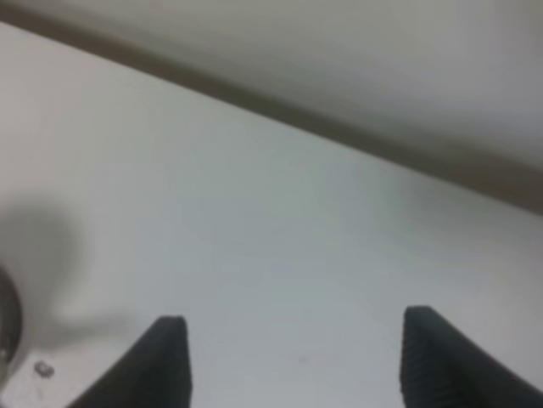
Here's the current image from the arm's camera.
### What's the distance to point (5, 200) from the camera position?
Maybe 33.8 cm.

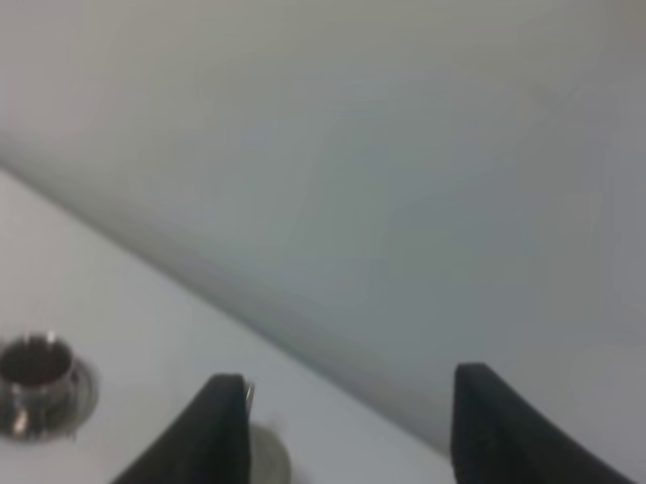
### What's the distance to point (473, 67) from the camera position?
Maybe 45.7 cm.

